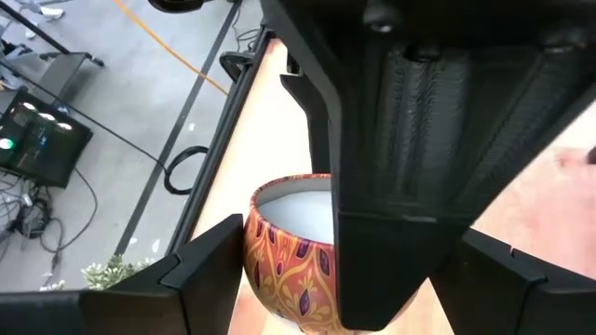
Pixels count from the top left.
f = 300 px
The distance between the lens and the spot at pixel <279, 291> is 8.3 centimetres.
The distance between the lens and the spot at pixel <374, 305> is 7.7 centimetres.
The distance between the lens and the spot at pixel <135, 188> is 167.2 centimetres.
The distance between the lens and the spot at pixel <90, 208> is 173.9 centimetres.
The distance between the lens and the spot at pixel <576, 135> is 33.1 centimetres.
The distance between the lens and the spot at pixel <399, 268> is 6.9 centimetres.
